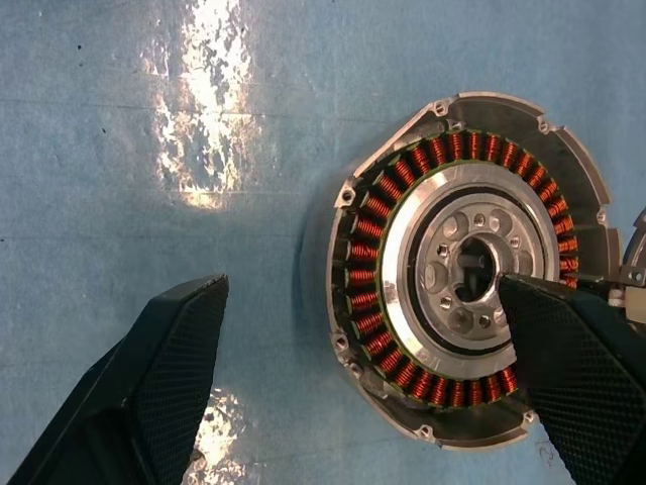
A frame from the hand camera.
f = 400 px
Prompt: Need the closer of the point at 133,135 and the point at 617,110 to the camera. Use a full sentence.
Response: Depth-wise, of the point at 133,135 and the point at 617,110, the nearer is the point at 133,135.

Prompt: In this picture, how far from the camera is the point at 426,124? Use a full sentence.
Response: From where the picture was taken, the point at 426,124 is about 12.3 centimeters away.

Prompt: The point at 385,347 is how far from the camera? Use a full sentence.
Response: The point at 385,347 appears at a camera distance of 11.5 centimeters.

